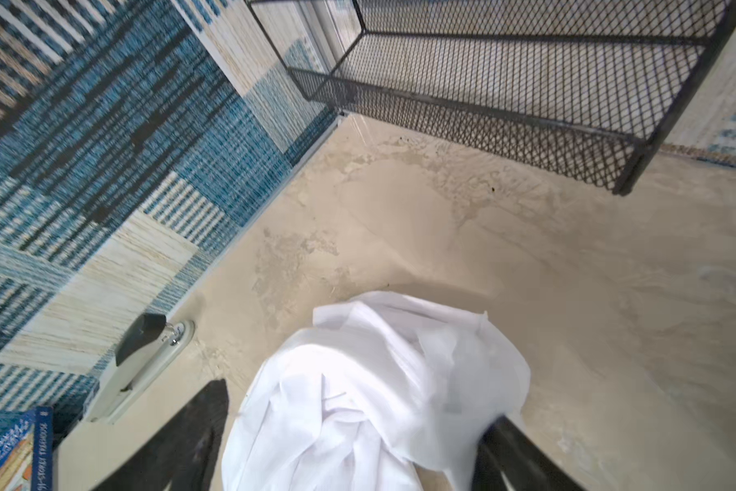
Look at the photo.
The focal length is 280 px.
Euclidean distance, fingertips → the cloth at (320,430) (inches)? Leave out the unit.
=> 5.5
